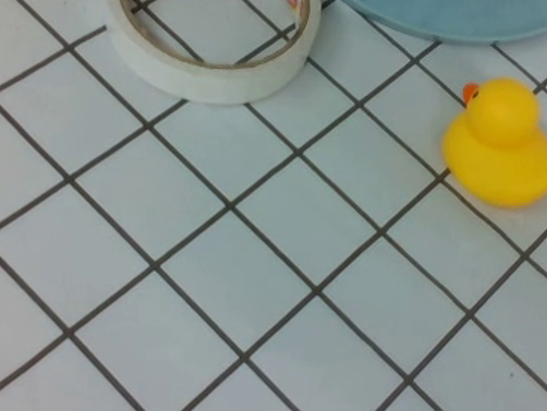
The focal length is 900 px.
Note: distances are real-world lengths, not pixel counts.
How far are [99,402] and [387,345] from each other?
10.6 centimetres

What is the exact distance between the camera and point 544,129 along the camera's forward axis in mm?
403

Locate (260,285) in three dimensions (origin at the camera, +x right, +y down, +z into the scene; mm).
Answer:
(-5, 30, 340)

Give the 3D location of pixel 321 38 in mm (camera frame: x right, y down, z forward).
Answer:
(21, -75, 403)

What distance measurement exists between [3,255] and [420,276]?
15.7 centimetres

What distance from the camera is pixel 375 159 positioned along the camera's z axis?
37.7 centimetres

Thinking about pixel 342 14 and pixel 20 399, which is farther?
pixel 342 14

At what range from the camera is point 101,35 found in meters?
0.380

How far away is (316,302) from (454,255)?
0.207 feet

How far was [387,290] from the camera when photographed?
0.350 m

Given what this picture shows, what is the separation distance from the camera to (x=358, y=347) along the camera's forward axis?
0.336m

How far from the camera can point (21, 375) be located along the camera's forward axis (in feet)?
1.012

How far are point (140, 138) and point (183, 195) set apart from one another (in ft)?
0.099

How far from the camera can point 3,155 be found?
1.133 feet

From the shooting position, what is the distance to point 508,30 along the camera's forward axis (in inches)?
16.61

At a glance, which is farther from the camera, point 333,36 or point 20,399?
point 333,36

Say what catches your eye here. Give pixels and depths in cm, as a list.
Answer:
- rubber duck (501,144): 36.1 cm
